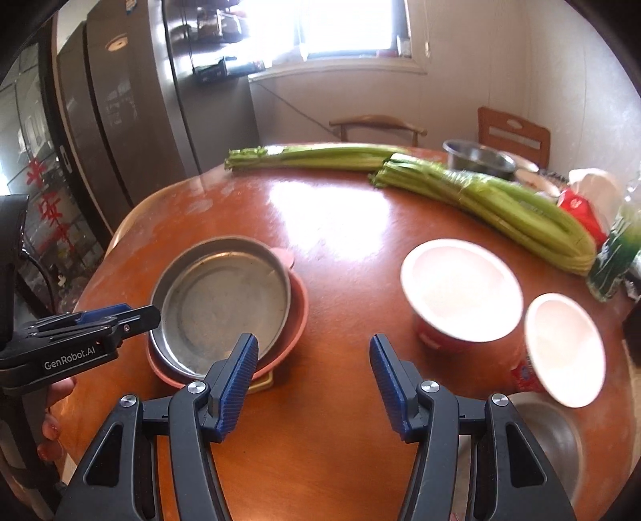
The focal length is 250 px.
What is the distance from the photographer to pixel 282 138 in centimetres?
123.7

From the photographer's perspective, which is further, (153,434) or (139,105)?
(139,105)

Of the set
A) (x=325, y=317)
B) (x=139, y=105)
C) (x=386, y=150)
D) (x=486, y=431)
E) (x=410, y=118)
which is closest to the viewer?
(x=486, y=431)

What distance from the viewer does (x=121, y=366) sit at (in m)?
0.195

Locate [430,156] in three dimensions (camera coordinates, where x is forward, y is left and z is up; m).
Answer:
(0.526, -0.287, 0.298)

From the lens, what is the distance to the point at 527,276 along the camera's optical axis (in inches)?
8.99

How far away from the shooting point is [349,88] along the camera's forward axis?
3.198ft

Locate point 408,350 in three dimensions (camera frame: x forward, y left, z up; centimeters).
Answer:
(19.3, -7.9, -6.5)

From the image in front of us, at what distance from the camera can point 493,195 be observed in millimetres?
272

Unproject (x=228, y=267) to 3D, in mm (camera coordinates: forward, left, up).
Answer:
(235, 87, 7)

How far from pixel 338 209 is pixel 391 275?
148 mm

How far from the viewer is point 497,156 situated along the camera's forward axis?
0.379 metres

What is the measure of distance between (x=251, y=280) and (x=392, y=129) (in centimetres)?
116.7

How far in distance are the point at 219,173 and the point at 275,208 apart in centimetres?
27.9

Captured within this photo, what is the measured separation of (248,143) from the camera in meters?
1.145

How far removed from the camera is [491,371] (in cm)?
16.4

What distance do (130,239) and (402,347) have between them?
490mm

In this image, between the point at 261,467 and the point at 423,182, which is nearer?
the point at 261,467

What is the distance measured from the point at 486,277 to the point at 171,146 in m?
0.964

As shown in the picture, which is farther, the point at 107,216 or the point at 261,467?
the point at 107,216

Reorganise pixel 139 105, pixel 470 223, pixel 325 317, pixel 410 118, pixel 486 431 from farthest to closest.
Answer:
pixel 410 118
pixel 139 105
pixel 470 223
pixel 325 317
pixel 486 431

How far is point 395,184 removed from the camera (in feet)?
1.285

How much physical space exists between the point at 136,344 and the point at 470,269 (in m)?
0.360
